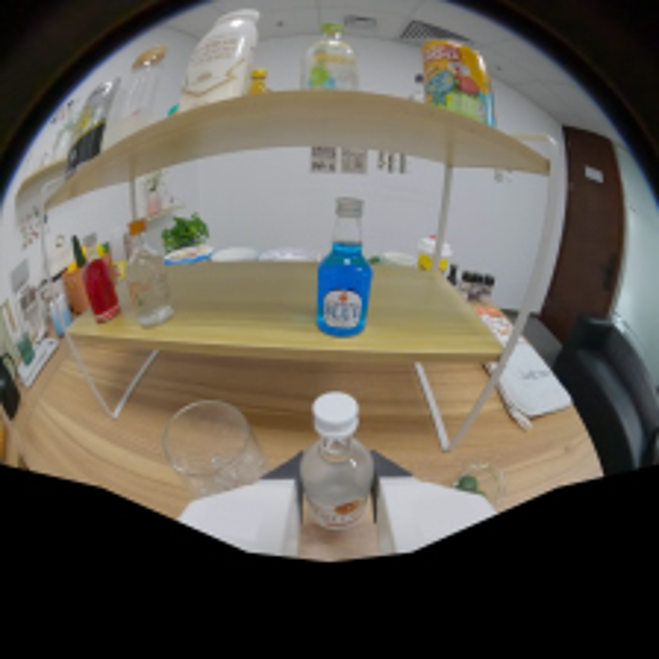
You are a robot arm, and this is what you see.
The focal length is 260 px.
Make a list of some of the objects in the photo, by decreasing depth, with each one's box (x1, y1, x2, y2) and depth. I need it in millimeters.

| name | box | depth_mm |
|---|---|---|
| green potted plant | [162, 212, 209, 253] | 1182 |
| clear drinking glass | [453, 462, 506, 509] | 202 |
| clear drinking glass | [162, 400, 265, 497] | 187 |
| blue liquid bottle | [318, 197, 374, 338] | 168 |
| clear glass bottle | [127, 218, 174, 327] | 168 |
| clear glass bottle | [300, 391, 374, 530] | 96 |

